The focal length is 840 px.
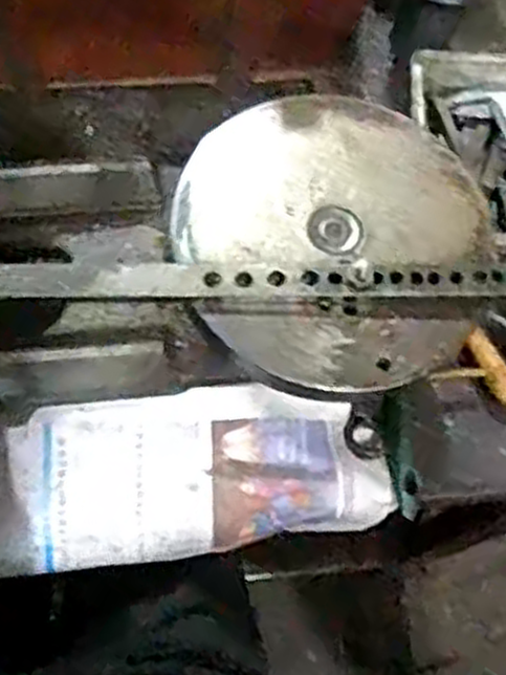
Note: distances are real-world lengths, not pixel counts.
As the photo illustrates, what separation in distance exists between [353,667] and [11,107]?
34.51 inches

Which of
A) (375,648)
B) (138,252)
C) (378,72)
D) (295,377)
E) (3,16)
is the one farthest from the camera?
(375,648)

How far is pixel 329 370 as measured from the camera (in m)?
0.467

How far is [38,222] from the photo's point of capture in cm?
52.2

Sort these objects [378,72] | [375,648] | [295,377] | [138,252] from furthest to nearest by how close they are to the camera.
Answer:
[375,648], [378,72], [138,252], [295,377]

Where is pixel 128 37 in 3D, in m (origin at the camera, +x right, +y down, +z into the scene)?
(-0.096, -0.232, 0.629)

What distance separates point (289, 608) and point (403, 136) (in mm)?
813

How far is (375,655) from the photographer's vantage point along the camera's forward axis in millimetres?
1177

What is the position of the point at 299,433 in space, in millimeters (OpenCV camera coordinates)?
(31, 63, 573)

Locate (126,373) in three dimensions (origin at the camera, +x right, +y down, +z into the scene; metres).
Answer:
(-0.071, 0.020, 0.474)

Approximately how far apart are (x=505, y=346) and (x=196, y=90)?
0.314 metres

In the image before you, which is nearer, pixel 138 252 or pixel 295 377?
pixel 295 377

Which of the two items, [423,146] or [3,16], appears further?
[3,16]

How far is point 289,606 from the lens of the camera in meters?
1.172

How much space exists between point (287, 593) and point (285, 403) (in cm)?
66.1

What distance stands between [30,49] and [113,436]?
0.991ft

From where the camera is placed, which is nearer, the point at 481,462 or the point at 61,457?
the point at 61,457

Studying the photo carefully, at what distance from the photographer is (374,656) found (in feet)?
3.862

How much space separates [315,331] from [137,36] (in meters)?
0.302

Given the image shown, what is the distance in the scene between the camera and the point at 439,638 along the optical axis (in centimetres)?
126.7

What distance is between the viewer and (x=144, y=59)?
0.647m

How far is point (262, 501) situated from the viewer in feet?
1.851

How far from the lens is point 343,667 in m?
1.178
